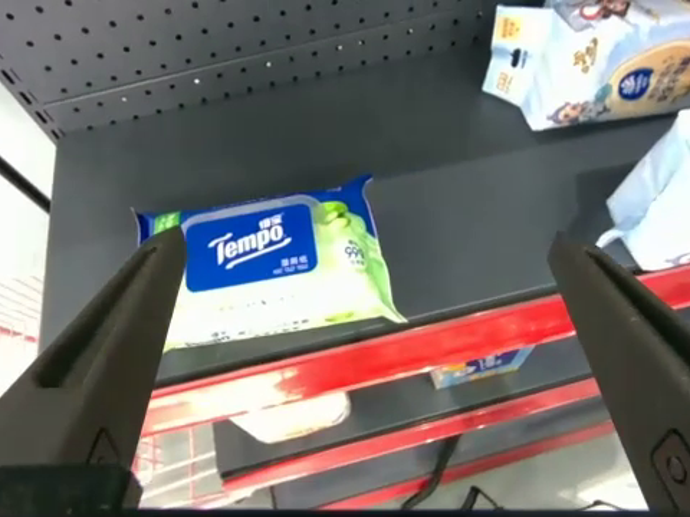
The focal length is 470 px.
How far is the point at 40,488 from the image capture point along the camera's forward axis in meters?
0.059

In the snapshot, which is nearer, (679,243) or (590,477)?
(679,243)

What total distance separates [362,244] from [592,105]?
24.8cm

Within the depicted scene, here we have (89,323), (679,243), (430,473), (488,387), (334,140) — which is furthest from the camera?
(430,473)

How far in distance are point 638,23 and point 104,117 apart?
1.624 ft

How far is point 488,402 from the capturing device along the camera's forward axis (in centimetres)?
73.0

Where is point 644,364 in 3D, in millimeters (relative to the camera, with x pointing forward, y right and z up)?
(86, 54, -19)

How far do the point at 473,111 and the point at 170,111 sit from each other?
0.315 metres

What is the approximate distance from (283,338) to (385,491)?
0.886 m

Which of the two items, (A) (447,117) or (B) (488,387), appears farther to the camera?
(B) (488,387)

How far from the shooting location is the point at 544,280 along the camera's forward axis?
37.1 centimetres

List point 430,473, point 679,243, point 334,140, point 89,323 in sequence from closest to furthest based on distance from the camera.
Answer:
point 89,323, point 679,243, point 334,140, point 430,473

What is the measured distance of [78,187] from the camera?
46.4cm

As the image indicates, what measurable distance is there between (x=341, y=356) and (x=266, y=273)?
8.6 cm

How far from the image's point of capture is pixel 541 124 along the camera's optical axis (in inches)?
17.25

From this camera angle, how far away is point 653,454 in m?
0.084

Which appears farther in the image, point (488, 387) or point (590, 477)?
point (590, 477)

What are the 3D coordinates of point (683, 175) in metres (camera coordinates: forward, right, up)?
(0.297, 0.209, 0.051)

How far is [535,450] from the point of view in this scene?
1.149 meters

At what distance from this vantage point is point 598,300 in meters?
0.101

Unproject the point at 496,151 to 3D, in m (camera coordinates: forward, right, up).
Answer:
(0.440, 0.138, 0.098)

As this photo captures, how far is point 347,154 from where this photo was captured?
0.451 meters
